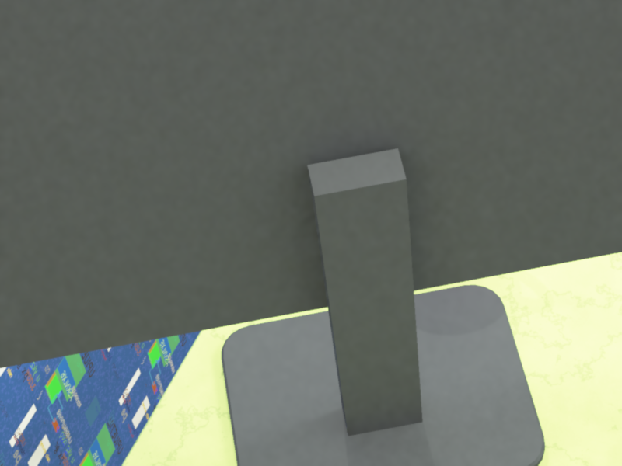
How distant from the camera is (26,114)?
835 millimetres

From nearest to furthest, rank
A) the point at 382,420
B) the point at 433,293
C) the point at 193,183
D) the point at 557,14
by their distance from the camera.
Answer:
the point at 557,14
the point at 193,183
the point at 382,420
the point at 433,293

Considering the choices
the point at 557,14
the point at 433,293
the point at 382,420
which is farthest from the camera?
the point at 433,293

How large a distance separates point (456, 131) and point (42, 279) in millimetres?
274

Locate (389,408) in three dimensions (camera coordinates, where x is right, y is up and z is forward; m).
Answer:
(0.056, -0.125, 1.076)

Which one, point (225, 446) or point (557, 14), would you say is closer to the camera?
point (557, 14)

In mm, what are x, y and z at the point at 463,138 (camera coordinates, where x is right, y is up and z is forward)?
(91, 57, 908)

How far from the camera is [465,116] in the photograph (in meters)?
0.89

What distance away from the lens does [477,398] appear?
3.624 feet

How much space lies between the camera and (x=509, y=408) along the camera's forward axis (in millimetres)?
1097

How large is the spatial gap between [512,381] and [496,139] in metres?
0.26

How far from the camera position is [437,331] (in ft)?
3.76

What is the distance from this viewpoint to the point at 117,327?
99.6 centimetres

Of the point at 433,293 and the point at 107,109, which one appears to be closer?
the point at 107,109

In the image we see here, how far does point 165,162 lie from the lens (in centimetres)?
88.2

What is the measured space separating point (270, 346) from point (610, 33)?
1.334 feet

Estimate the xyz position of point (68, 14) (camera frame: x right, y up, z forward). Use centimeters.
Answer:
(-12.6, 11.4, 78.5)

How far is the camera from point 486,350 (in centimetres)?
113.0

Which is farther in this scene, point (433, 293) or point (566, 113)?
point (433, 293)

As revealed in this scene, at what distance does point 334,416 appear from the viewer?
1106 millimetres

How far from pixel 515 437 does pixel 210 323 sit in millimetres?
241

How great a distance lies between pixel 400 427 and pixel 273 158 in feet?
0.94

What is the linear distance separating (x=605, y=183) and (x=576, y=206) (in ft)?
0.08
